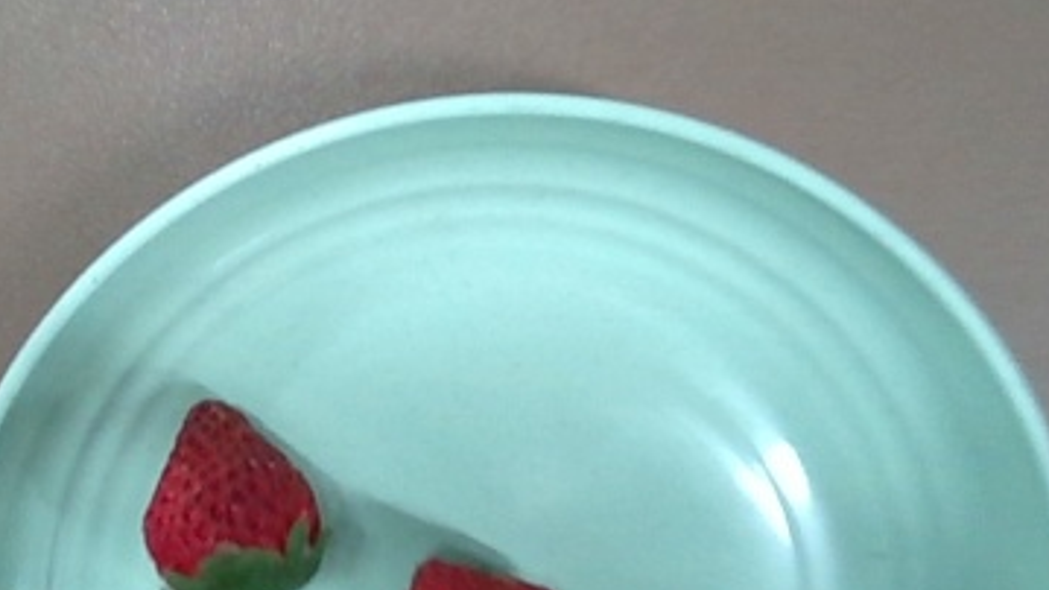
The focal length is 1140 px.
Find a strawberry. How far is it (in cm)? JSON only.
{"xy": [229, 527], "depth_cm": 18.7}
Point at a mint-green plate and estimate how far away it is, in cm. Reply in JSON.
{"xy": [594, 337], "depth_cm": 20.5}
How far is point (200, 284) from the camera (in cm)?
19.7
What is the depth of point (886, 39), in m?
0.200
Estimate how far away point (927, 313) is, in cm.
18.6
